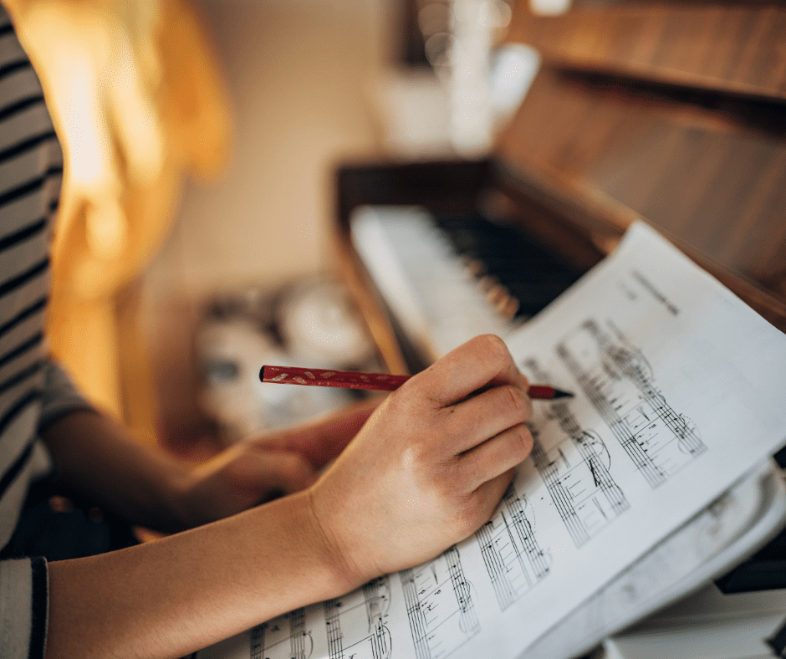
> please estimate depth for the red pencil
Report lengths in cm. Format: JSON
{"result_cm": 32.8}
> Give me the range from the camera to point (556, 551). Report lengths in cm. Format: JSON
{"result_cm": 30.4}
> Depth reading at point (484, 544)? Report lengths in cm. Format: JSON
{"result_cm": 32.7}
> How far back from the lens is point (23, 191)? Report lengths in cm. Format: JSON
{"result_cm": 38.7}
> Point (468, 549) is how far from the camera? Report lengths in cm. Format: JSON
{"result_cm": 33.0}
